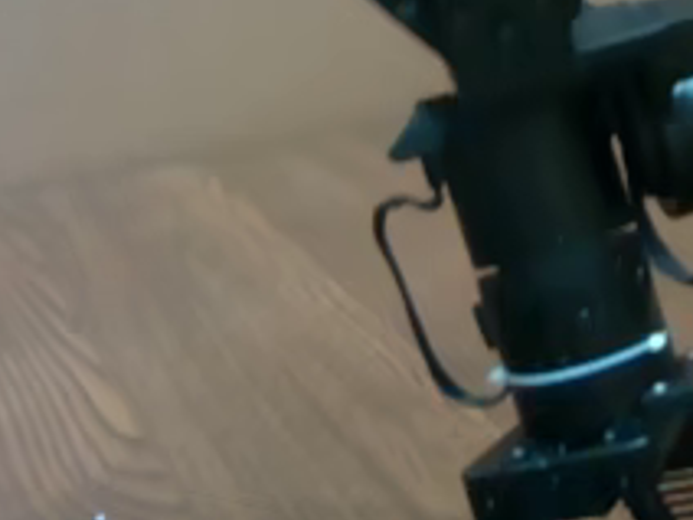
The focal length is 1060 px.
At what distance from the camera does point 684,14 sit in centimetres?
31.5

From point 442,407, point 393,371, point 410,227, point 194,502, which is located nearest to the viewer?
point 194,502

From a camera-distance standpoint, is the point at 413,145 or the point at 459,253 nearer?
the point at 413,145

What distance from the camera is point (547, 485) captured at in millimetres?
312

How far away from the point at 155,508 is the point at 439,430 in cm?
14.3

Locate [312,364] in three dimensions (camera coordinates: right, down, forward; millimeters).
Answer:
(-17, 61, 641)

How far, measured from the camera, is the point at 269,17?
3.385ft

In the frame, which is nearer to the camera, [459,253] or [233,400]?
[233,400]

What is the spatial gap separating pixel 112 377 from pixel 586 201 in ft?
1.288

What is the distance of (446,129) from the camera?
32.6 cm

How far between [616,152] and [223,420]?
0.324 meters

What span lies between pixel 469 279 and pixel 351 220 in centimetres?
15.1

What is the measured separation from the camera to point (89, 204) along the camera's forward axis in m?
0.919

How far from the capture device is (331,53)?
1.067m

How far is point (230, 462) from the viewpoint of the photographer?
55.4 cm

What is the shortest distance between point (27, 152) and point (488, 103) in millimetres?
744

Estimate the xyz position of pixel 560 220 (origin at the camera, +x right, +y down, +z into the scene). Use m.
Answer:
(0.065, -0.012, 0.317)

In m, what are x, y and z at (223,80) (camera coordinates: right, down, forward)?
(-0.109, -0.169, 1.038)

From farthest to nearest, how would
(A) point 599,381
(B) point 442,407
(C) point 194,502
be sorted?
(B) point 442,407 > (C) point 194,502 > (A) point 599,381

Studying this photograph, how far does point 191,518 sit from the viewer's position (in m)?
0.514

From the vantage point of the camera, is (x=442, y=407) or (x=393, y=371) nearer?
(x=442, y=407)

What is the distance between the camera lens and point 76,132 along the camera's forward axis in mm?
1000

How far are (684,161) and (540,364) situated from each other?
3.03 inches
